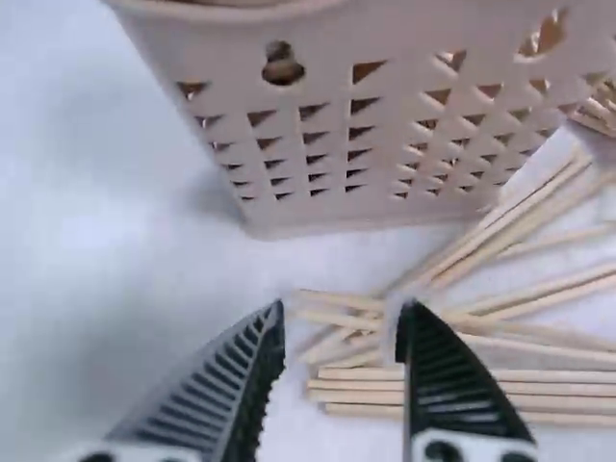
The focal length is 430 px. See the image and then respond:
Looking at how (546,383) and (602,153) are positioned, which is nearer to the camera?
(546,383)

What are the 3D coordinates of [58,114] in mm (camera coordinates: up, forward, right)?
(76, 280, -160)

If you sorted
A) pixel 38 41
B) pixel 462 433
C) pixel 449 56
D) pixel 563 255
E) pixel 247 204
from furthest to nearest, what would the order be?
pixel 38 41, pixel 563 255, pixel 247 204, pixel 449 56, pixel 462 433

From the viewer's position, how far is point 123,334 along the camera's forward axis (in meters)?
0.228

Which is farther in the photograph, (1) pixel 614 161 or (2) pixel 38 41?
(2) pixel 38 41

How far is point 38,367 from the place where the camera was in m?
0.226

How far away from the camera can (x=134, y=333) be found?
22.8 cm

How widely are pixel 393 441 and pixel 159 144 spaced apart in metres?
0.210

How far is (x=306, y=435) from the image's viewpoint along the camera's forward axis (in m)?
0.208

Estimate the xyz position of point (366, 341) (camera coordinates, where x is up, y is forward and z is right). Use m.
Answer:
(-0.054, 0.219, 0.030)

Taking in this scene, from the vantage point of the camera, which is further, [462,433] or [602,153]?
[602,153]

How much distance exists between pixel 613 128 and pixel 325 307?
19.2cm

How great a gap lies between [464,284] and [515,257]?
1.22 inches

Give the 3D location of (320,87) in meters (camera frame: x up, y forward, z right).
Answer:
(0.039, 0.117, 0.004)

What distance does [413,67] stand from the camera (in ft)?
0.378

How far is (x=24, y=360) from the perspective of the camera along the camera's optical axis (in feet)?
0.746

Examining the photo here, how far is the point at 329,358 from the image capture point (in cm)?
21.8

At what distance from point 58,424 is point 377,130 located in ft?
0.683

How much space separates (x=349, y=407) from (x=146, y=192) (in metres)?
0.164

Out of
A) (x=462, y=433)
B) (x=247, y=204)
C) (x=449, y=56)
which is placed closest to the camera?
(x=462, y=433)

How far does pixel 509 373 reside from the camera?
0.685ft

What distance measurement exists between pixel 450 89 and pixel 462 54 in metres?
0.014

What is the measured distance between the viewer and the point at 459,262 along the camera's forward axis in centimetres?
22.6
